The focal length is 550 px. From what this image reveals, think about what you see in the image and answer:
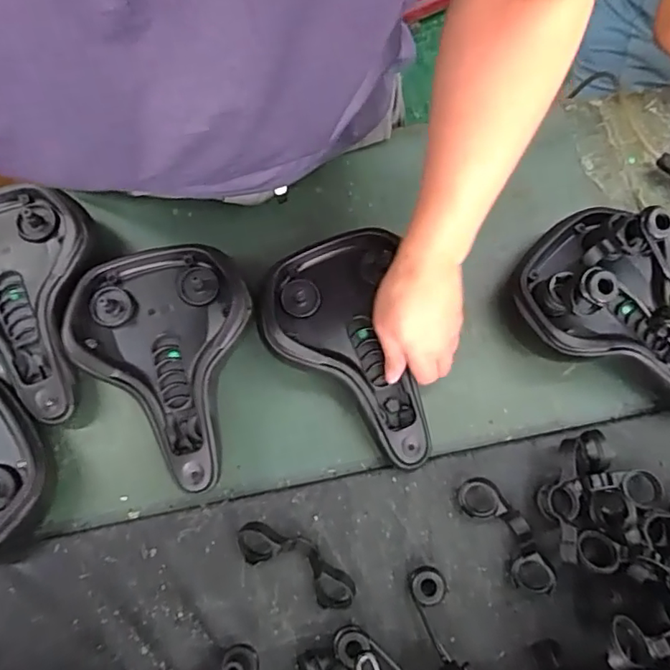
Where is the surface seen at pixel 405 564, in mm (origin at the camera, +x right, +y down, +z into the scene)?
(71, 232, 555)

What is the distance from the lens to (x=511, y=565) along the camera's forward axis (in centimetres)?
55.8

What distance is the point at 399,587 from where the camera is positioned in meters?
0.549

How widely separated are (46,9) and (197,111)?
0.117 meters

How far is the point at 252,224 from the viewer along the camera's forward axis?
66.2cm

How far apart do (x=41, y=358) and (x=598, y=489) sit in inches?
22.91

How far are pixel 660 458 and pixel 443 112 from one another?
1.452 ft

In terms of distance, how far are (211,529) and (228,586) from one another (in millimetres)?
57

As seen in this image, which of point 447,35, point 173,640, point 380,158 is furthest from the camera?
point 380,158

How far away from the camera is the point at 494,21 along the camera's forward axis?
13.70 inches

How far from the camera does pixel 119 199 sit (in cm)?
64.3

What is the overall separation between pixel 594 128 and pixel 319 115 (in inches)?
19.04

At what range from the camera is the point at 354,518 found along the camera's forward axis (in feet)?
1.846

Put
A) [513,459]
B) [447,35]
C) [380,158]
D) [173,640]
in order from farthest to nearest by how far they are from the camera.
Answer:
[380,158]
[513,459]
[173,640]
[447,35]

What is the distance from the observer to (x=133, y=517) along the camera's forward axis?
566 millimetres

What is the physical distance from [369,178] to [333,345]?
0.232 m

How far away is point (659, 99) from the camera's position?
72.7 cm

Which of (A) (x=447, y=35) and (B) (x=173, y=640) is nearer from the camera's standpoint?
(A) (x=447, y=35)

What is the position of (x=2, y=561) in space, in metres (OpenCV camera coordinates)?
(-0.327, 0.222, 0.540)

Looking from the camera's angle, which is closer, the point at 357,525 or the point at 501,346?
the point at 357,525

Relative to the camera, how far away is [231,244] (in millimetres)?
657

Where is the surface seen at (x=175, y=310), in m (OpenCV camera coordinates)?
(-0.166, -0.026, 0.573)
